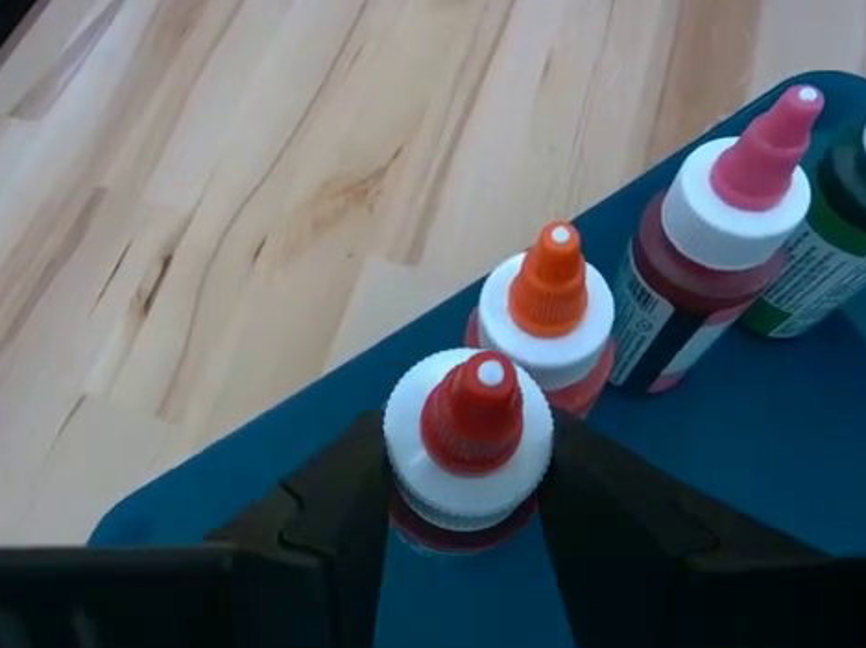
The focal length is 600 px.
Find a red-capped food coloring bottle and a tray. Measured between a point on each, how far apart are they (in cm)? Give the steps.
Red-capped food coloring bottle: pixel (702, 261), depth: about 13.3 cm
Tray: pixel (829, 427), depth: about 19.9 cm
Offset across the image: about 8.9 cm
Depth offset = 19.9 - 13.3 = 6.6 cm
Straight-line distance = sqrt(offset across the image^2 + depth offset^2) = sqrt(8.9^2 + 6.6^2) = 11.1 cm
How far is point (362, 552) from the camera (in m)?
0.075
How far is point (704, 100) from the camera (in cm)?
25.7
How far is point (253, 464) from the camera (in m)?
0.156
